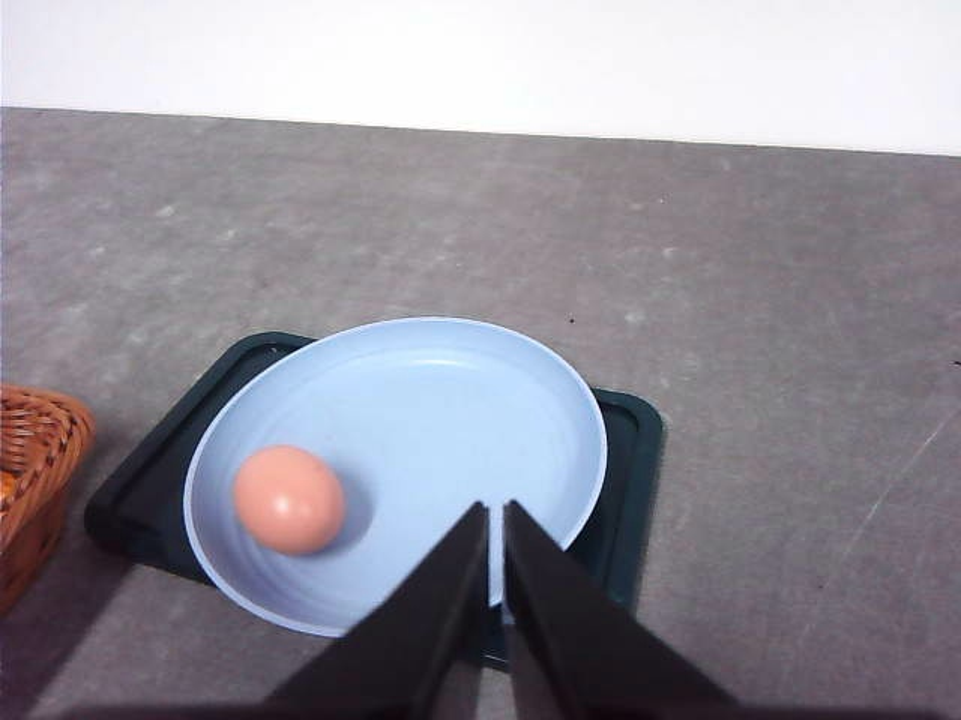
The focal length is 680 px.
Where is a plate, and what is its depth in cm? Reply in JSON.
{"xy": [436, 416], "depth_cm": 37.2}
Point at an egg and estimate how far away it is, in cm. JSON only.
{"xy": [289, 495], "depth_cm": 29.3}
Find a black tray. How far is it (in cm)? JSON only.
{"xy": [135, 516], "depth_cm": 33.7}
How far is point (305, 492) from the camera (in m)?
0.297
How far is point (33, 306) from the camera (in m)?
0.489
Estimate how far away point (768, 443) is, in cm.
35.9
